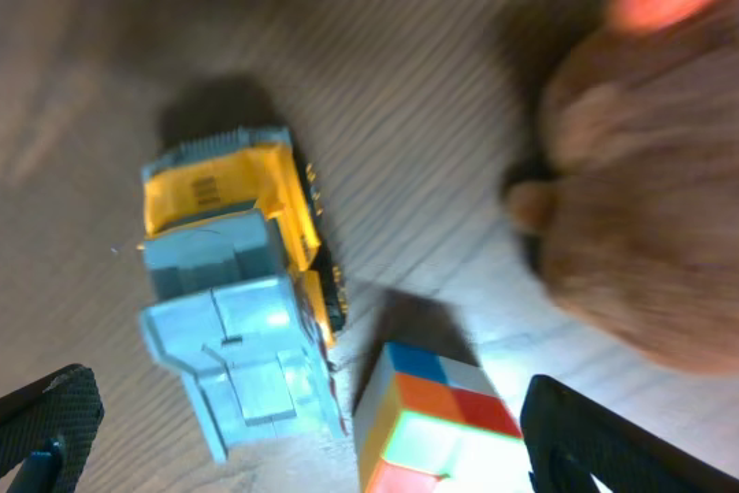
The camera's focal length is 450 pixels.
Depth aside, aligning with the multicoloured cube needs a move of 1.9in to the right and 2.4in down.
The gap between the jaw tips and the brown plush is about 4.4in.
Projected onto the approach axis, the distance from the fingertips to the multicoloured cube comes to 1.9in.
